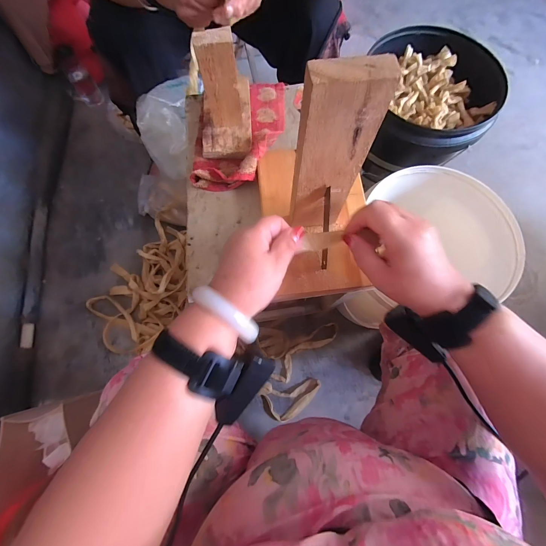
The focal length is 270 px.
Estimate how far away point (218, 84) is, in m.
0.322
